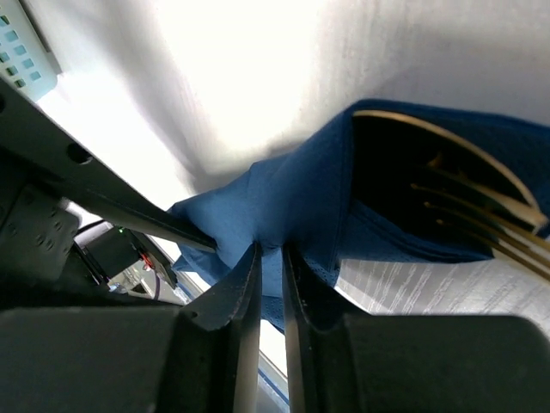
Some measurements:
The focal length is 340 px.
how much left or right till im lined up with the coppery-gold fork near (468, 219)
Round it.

5 cm to the right

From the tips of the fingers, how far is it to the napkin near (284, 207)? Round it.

Roughly 3 cm

